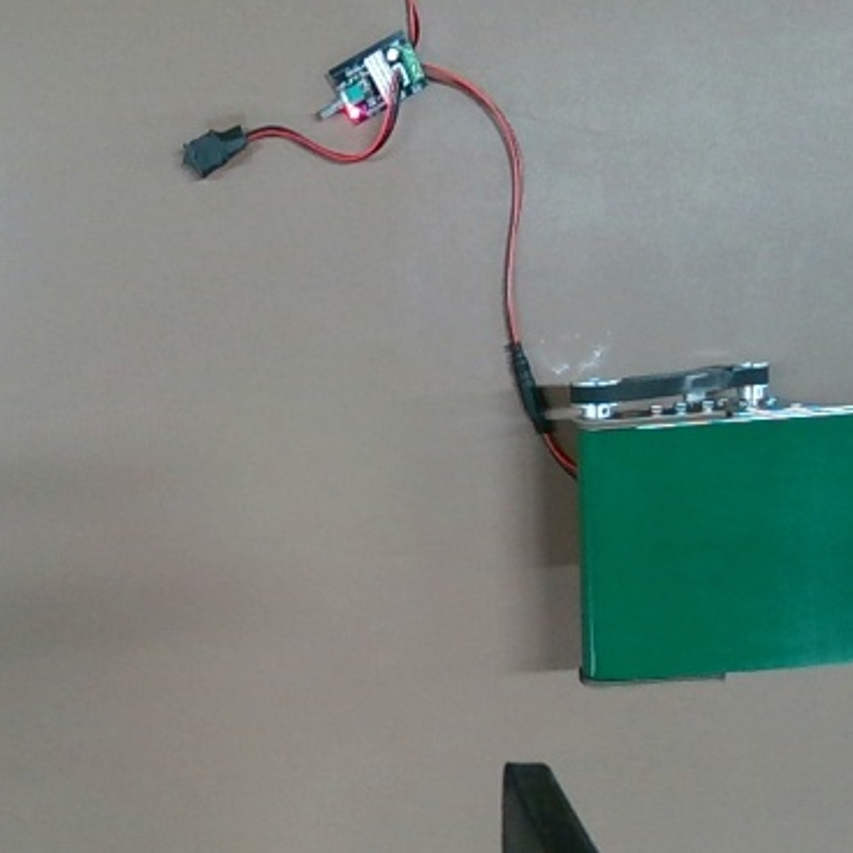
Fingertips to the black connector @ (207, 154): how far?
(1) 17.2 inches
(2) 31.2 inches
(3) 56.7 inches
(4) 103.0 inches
(1) 17.2 inches
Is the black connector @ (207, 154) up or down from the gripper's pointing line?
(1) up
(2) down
(1) up
